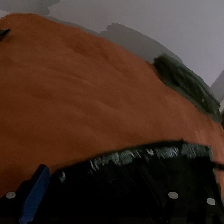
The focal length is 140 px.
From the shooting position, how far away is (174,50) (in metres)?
0.837

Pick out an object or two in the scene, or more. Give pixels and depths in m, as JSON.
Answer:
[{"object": "folded grey-green garment", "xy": [188, 85], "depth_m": 0.541}]

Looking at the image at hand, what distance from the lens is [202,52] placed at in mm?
798

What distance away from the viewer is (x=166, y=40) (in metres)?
0.802

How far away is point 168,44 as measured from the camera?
2.681 feet
